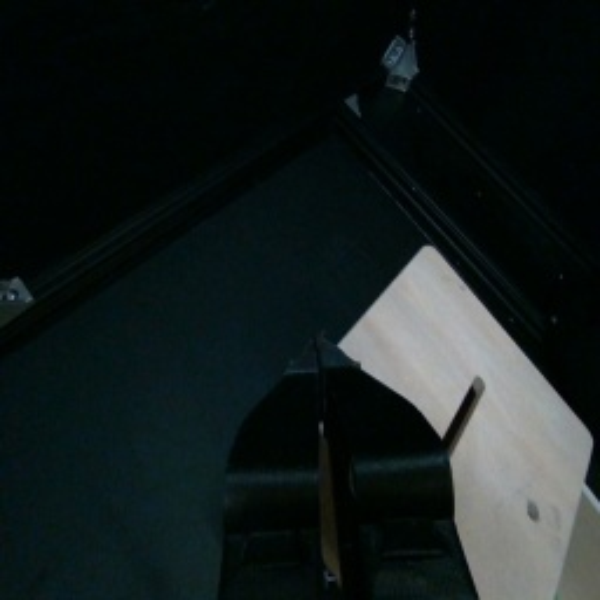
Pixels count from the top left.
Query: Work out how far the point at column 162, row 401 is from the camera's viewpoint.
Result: 27.1 cm
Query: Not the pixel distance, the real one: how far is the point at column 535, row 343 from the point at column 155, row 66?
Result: 44.1 cm
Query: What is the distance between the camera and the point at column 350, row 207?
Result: 42.1 cm
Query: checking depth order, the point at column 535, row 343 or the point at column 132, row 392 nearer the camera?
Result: the point at column 132, row 392
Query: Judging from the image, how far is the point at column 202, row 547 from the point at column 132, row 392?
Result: 9.6 cm
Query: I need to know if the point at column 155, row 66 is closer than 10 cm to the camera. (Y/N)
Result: N
